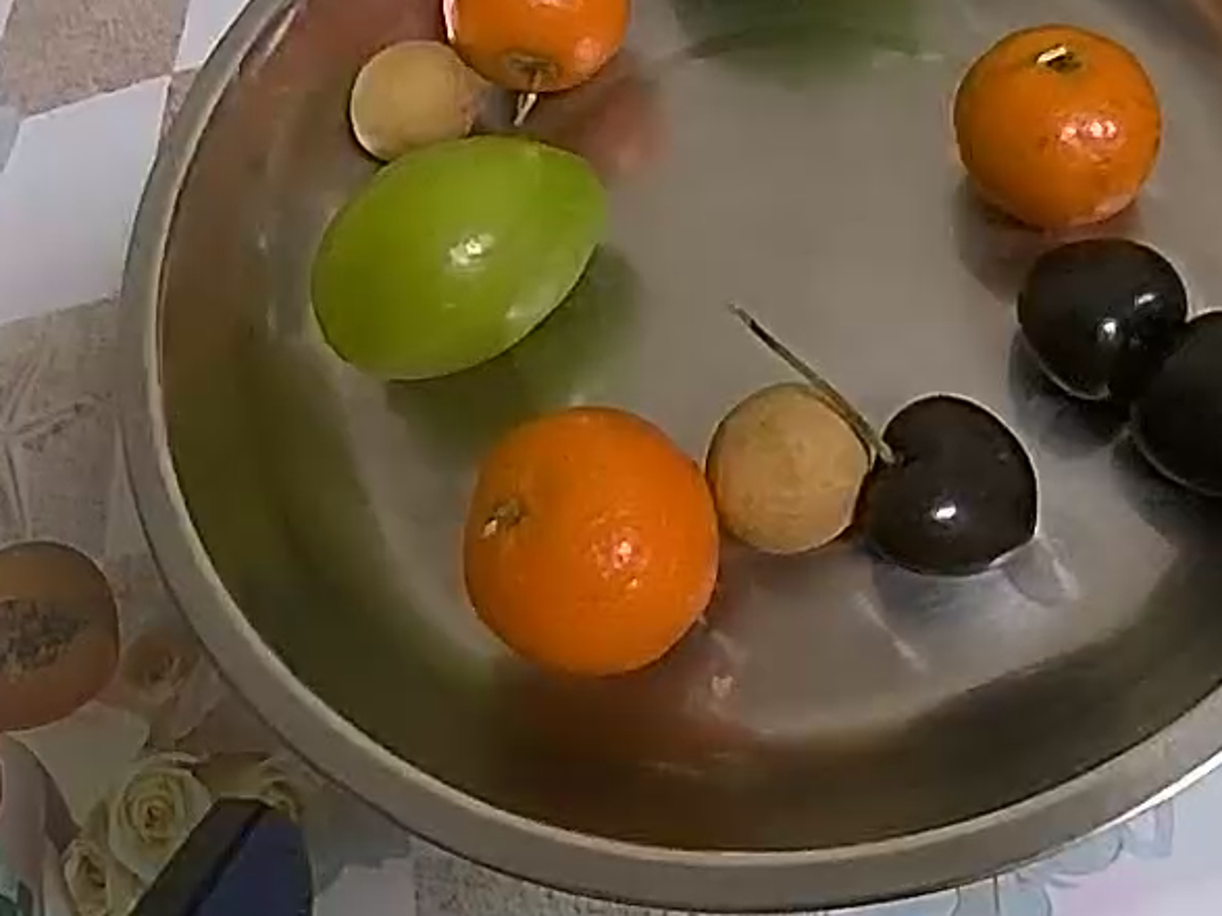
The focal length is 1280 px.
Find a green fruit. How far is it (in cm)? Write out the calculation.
Location: (465, 244)
Edges: (346, 359), (556, 149)
Apparent size = √((556 − 346)² + (359 − 149)²) = 297 px
Actual size ≈ 5.1 cm
Depth = focal length × actual size ÷ apparent size = 1280 × 5.1 ÷ 297 = 22.0 cm
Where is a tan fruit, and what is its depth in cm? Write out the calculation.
Location: (787, 461)
Edges: (757, 549), (813, 389)
Apparent size = √((813 − 757)² + (549 − 389)²) = 170 px
Actual size ≈ 2.6 cm
Depth = focal length × actual size ÷ apparent size = 1280 × 2.6 ÷ 170 = 19.6 cm
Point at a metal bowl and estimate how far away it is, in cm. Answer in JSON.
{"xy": [858, 723], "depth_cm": 19.9}
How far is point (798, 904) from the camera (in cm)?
15.7
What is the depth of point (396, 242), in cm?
20.6
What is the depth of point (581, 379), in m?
0.228
